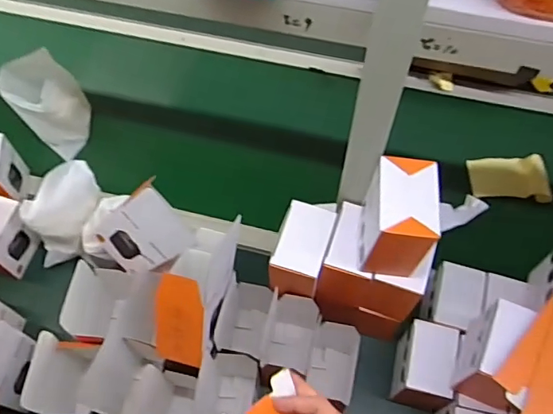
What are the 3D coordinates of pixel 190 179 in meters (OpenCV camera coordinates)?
(-0.206, -0.064, 1.201)

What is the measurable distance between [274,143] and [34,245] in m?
0.515

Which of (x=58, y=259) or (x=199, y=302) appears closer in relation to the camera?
(x=199, y=302)

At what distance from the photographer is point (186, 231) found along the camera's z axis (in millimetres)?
654

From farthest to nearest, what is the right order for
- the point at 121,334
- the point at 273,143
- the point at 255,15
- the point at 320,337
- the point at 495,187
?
the point at 273,143
the point at 495,187
the point at 320,337
the point at 121,334
the point at 255,15

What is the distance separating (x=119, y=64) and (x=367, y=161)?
79.3 cm

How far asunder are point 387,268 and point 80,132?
0.673 metres

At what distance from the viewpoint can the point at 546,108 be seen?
1.109 m

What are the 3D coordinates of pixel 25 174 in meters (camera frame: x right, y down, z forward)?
(-0.465, -0.060, 0.924)

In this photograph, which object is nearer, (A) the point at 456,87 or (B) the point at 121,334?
(B) the point at 121,334

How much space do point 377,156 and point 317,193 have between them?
450 millimetres

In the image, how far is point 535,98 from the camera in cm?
107.1

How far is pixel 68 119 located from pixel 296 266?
1.874ft

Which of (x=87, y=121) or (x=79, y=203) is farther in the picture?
(x=87, y=121)

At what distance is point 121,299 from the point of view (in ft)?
2.227

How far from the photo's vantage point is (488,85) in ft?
3.346

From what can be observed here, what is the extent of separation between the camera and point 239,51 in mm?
1113

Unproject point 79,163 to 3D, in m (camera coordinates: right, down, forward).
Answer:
(-0.333, -0.073, 0.845)

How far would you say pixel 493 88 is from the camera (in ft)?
3.379

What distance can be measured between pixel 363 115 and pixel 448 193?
0.457 m

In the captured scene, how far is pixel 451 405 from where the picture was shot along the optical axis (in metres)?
0.658

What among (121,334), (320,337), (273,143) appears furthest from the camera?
(273,143)

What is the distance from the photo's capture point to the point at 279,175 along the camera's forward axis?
109.3cm
